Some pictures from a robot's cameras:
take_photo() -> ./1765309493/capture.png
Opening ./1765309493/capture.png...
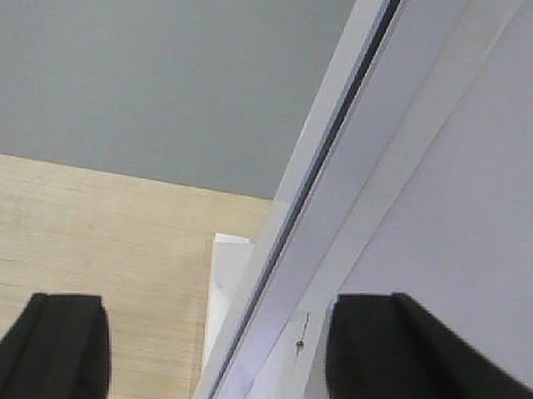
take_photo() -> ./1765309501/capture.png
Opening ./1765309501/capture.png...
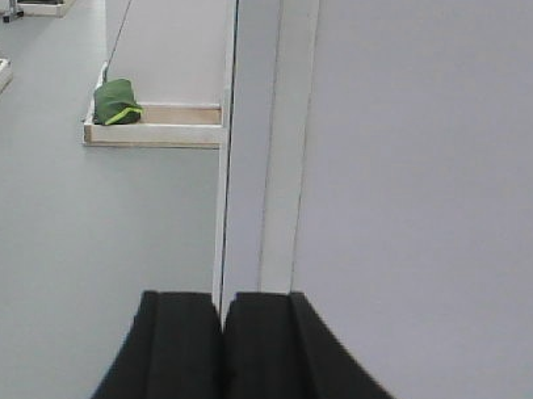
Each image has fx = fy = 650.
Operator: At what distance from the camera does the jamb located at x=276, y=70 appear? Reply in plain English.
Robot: In camera coordinates, the jamb located at x=276, y=70 has a depth of 505 mm.
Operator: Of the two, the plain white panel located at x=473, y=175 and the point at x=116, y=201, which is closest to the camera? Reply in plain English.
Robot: In this photo, of the plain white panel located at x=473, y=175 and the point at x=116, y=201, the one closer to the camera is the plain white panel located at x=473, y=175.
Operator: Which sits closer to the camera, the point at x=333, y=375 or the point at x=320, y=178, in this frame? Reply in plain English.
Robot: Depth-wise, of the point at x=333, y=375 and the point at x=320, y=178, the nearer is the point at x=333, y=375.
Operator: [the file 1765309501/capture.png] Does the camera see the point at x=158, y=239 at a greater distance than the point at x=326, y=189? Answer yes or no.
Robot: yes
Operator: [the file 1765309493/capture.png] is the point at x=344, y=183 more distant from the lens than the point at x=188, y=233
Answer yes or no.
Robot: no
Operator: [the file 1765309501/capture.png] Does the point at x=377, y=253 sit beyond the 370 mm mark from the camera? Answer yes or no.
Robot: yes
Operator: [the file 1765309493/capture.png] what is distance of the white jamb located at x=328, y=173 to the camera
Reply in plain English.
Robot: The range from the camera to the white jamb located at x=328, y=173 is 451 mm.
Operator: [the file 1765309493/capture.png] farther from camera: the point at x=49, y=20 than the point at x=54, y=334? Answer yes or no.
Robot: yes
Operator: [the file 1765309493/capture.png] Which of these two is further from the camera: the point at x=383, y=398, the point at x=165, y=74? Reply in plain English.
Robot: For the point at x=383, y=398 versus the point at x=165, y=74, the deeper object is the point at x=165, y=74.
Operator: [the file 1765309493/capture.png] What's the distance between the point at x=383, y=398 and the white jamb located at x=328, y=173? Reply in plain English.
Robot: The estimated distance from the white jamb located at x=328, y=173 to the point at x=383, y=398 is 355 mm.
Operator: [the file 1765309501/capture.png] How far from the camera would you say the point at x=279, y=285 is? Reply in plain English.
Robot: The point at x=279, y=285 lies at roughly 596 mm from the camera.
